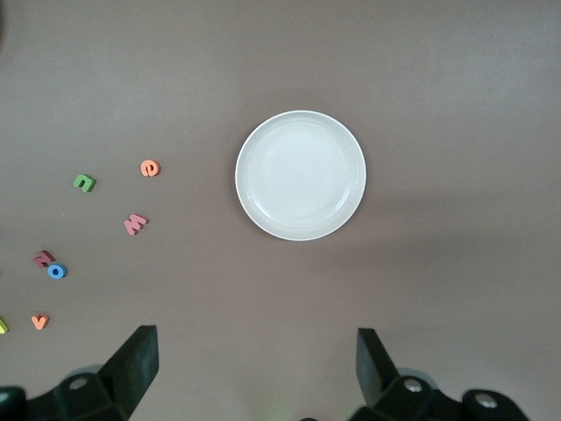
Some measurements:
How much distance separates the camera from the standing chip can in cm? can't see any standing chip can
